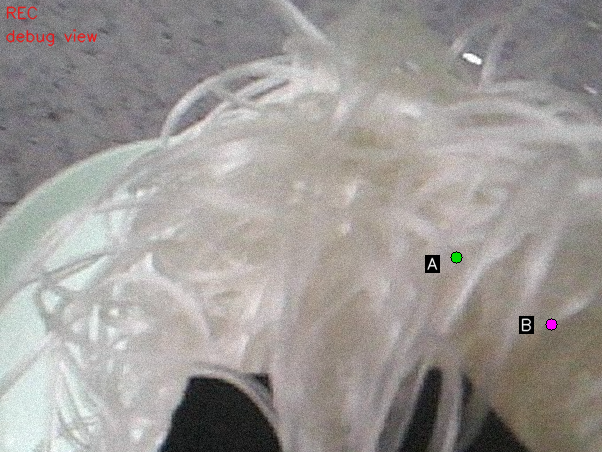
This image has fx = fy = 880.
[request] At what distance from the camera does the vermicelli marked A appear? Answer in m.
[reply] 0.116
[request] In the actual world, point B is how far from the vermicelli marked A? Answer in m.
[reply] 0.018
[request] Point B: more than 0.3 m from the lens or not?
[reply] no
